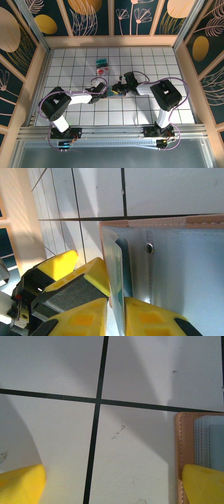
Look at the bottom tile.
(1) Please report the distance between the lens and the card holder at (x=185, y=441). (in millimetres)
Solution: 96
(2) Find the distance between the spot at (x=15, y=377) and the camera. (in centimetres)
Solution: 11
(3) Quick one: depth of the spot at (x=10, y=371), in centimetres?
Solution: 11
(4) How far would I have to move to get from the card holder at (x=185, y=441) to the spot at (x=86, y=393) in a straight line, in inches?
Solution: 3
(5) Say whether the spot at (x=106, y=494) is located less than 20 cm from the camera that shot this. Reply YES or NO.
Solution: YES
